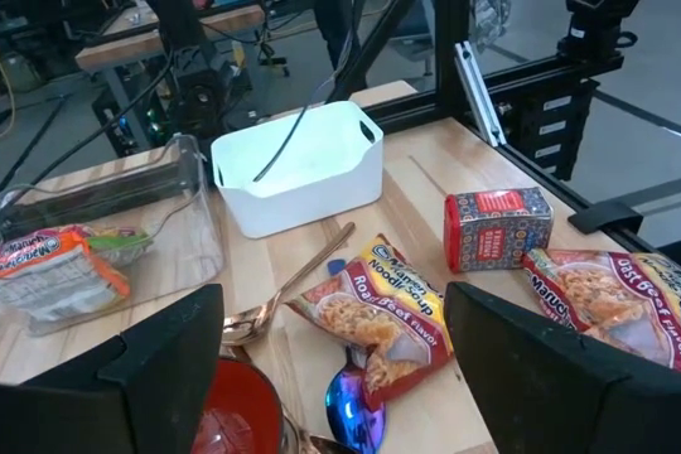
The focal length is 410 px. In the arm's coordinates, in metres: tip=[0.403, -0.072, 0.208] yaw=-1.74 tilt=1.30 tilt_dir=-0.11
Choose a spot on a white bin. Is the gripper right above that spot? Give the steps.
White bin: at (322, 180)
Going straight down, the gripper lands: below the picture
Gap right in the picture ≈ -0.021 m
Gap up in the picture ≈ 0.326 m
Picture right, in the arm's axes = (cos(yaw), sin(yaw)) = (cos(-1.74), sin(-1.74)) = (-0.168, -0.986)
Picture up, in the arm's axes = (-sin(yaw), cos(yaw)) = (0.986, -0.168)
Move = gap right · picture right + gap up · picture up = -0.021 · (-0.168, -0.986) + 0.326 · (0.986, -0.168) = (0.325, -0.034) m
Goal = tip + move = (0.403, -0.072) + (0.325, -0.034) = (0.728, -0.106) m
Distance to move = √(0.325² + (-0.034)²) = 0.327 m
Lined up (within 0.02 m)? 0.327 ≥ 0.02, so no
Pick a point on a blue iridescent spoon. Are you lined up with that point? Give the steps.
Blue iridescent spoon: at (356, 423)
Going straight down, the gripper lands: below the picture
Gap right in the picture ≈ -0.018 m
Gap up in the picture ≈ 0.078 m
Picture right, in the arm's axes = (cos(yaw), sin(yaw)) = (cos(-1.74), sin(-1.74)) = (-0.168, -0.986)
Picture up, in the arm's axes = (-sin(yaw), cos(yaw)) = (0.986, -0.168)
Move = gap right · picture right + gap up · picture up = -0.018 · (-0.168, -0.986) + 0.078 · (0.986, -0.168) = (0.080, 0.005) m
Goal = tip + move = (0.403, -0.072) + (0.080, 0.005) = (0.483, -0.067) m
Distance to move = √(0.080² + 0.005²) = 0.080 m
Lined up (within 0.02 m)? 0.080 ≥ 0.02, so no
